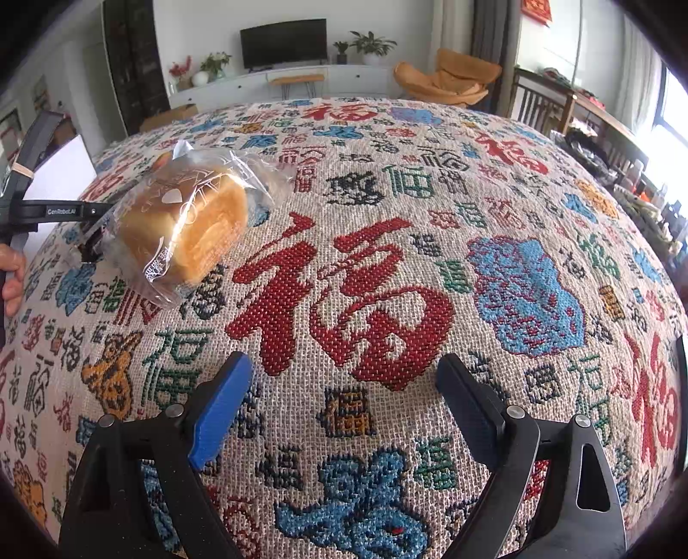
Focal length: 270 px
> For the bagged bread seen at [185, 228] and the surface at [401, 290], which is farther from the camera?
surface at [401, 290]
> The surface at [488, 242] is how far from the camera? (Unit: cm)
16.8
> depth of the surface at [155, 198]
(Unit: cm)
11.5
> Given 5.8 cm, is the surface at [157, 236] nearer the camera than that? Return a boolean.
false
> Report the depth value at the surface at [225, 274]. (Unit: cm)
15.0
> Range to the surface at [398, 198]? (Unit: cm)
20.0
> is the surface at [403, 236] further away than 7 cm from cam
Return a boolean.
true
